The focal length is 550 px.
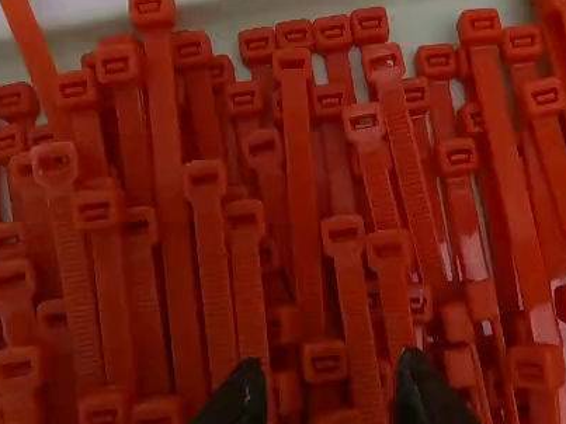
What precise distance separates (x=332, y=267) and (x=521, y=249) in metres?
0.041

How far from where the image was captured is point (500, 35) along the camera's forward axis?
123mm

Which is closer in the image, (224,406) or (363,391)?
(224,406)

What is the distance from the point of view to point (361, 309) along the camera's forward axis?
0.375ft

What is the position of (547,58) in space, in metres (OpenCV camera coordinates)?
(0.062, -0.036, 0.122)

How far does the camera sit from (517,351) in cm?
10.7

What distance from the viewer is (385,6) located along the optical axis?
0.438 ft

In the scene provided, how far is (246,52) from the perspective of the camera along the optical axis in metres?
0.133

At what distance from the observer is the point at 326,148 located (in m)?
0.127

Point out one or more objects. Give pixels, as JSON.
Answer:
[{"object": "cable ties", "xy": [291, 179]}]

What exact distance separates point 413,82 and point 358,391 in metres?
0.070

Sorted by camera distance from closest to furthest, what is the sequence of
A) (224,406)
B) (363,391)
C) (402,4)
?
(224,406) < (363,391) < (402,4)

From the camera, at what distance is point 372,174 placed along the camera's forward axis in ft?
0.397

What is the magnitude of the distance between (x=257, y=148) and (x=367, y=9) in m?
0.045

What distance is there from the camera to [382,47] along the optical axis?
4.91 inches

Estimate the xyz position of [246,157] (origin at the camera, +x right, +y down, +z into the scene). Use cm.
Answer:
(-0.8, -1.3, 12.7)

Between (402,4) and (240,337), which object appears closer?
(240,337)

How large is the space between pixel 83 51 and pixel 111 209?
0.157 ft
